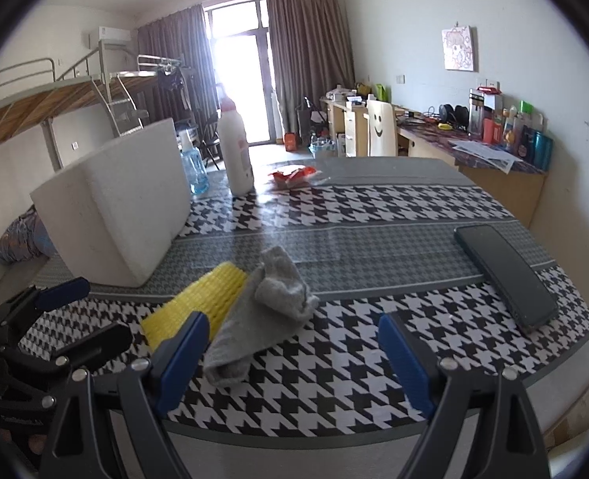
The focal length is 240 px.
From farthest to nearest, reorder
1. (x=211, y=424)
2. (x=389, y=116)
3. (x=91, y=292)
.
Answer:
(x=389, y=116)
(x=91, y=292)
(x=211, y=424)

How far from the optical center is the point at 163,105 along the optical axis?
306.2 cm

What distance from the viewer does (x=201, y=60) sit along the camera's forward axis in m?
2.711

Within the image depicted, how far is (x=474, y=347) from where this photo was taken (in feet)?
0.466

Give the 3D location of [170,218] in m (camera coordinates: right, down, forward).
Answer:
(-0.170, -0.030, 0.300)

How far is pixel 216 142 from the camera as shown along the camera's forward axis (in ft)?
9.278

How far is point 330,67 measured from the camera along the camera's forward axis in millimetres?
2927

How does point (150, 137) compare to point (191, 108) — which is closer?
point (150, 137)

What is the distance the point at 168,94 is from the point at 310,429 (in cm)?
425.6

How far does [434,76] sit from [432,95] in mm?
152

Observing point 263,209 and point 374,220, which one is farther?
point 263,209

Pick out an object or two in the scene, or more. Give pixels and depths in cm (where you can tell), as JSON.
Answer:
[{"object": "dark phone", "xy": [506, 274]}, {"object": "sock", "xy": [262, 315], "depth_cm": 17.0}, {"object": "blue bottle", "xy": [194, 166], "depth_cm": 41.6}, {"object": "sleeve", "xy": [199, 308]}]

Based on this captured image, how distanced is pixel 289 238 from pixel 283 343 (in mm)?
139

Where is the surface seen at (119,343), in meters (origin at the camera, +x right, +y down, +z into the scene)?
(-0.096, 0.056, 0.097)

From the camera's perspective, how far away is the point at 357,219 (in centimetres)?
30.8

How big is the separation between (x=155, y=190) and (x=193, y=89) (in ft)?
12.144

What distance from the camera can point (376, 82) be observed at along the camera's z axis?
2224mm

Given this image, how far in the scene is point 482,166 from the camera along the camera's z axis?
510 millimetres
